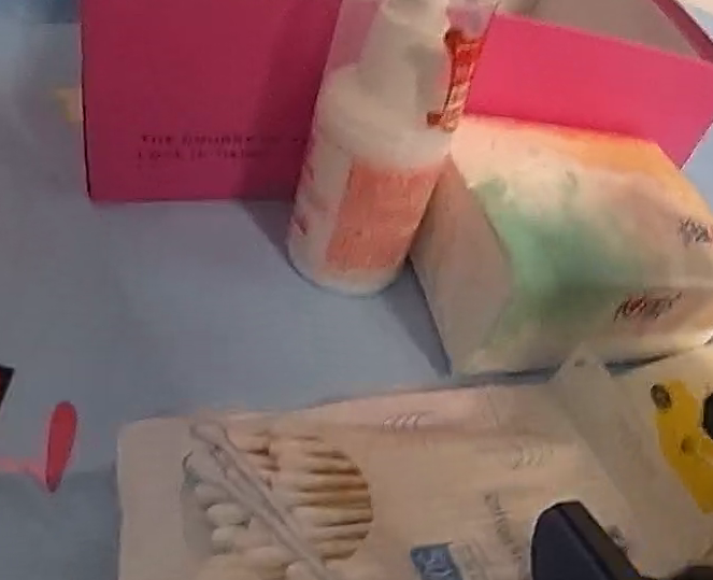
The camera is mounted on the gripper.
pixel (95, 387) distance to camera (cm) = 18.4
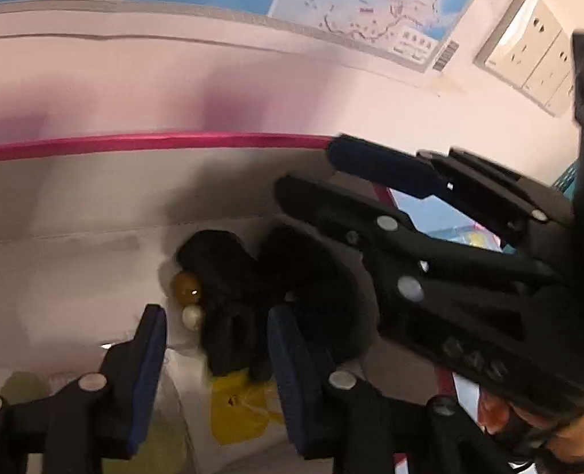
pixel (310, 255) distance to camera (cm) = 21.6
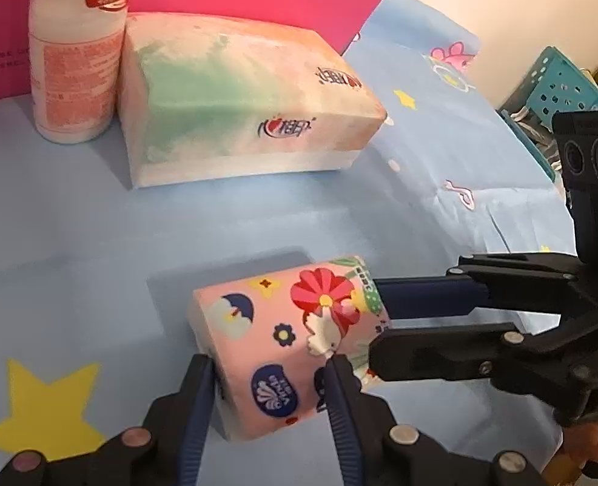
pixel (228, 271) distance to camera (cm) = 15.6
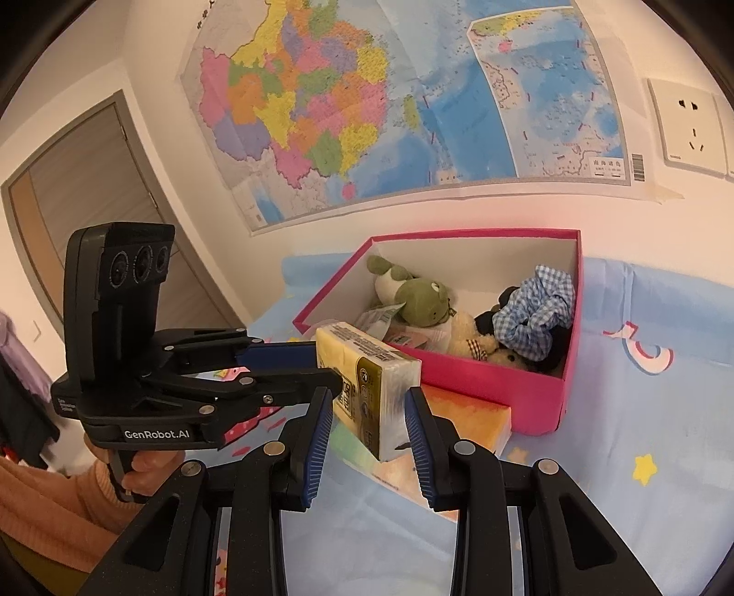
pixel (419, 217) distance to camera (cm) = 37.5
